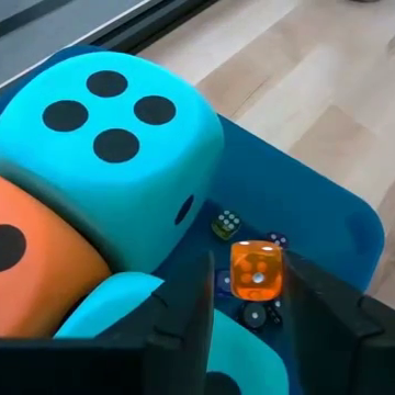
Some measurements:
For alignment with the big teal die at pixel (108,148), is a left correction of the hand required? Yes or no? yes
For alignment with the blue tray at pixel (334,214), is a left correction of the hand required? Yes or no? no
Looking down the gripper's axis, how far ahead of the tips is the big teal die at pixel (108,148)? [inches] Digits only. 1.5
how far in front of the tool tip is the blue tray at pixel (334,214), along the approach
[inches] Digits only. 2.7
